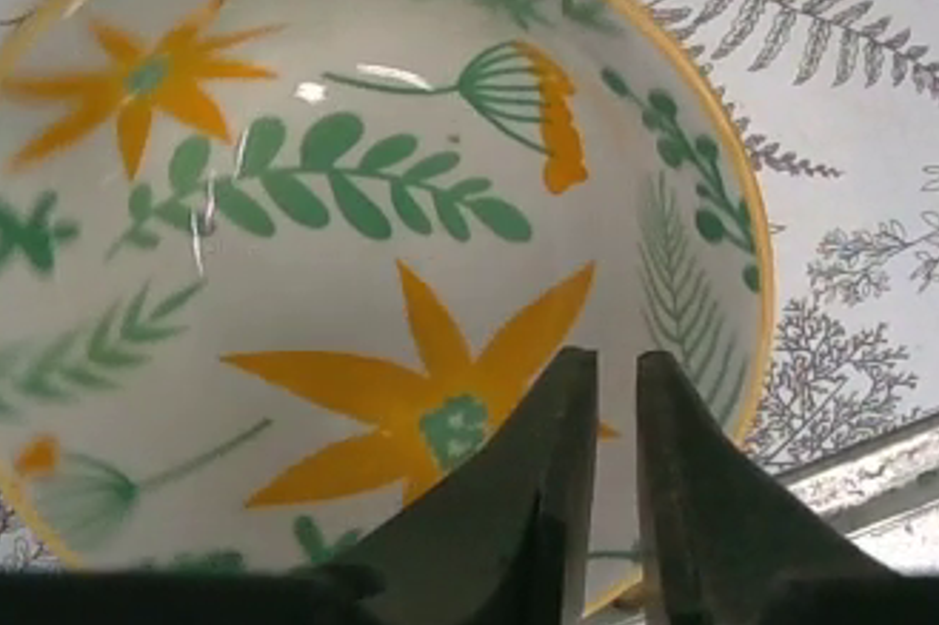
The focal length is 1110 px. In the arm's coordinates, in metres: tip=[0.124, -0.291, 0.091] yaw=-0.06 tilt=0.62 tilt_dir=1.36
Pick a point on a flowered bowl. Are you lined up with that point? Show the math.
Flowered bowl: pixel (298, 184)
Spot straight below the gripper: (569, 216)
Gap right in the picture ≈ -0.049 m
Gap up in the picture ≈ 0.013 m
Picture right, in the arm's axes = (cos(yaw), sin(yaw)) = (cos(-0.06), sin(-0.06)) = (0.998, -0.060)
Picture up, in the arm's axes = (-sin(yaw), cos(yaw)) = (0.060, 0.998)
Move = gap right * picture right + gap up * picture up = -0.049 * (0.998, -0.060) + 0.013 * (0.060, 0.998) = (-0.048, 0.016) m
Target = tip + move = (0.124, -0.291) + (-0.048, 0.016) = (0.076, -0.275) m
Distance to move = sqrt((-0.048)^2 + 0.016^2) = 0.051 m
Lined up (within 0.02 m)? 0.051 >= 0.02, so no
